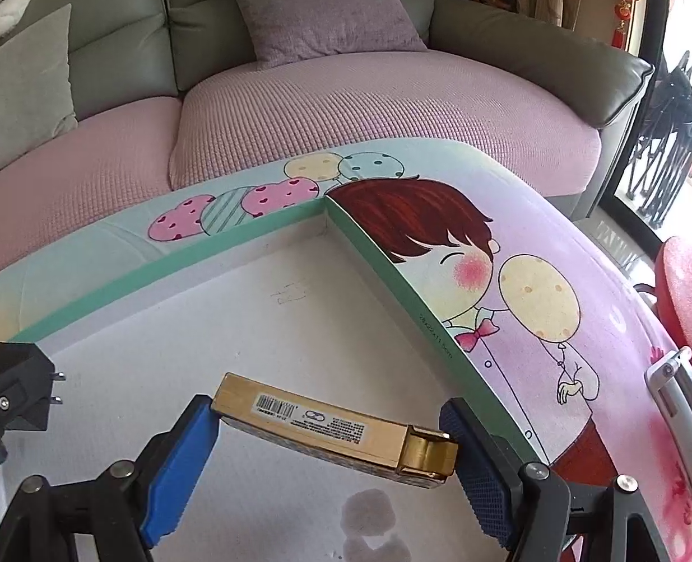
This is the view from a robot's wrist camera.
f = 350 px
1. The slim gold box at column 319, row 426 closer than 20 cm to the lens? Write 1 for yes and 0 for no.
1
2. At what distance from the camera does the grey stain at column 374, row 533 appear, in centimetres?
About 11.9 cm
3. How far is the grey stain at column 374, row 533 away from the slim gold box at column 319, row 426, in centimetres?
About 7.0 cm
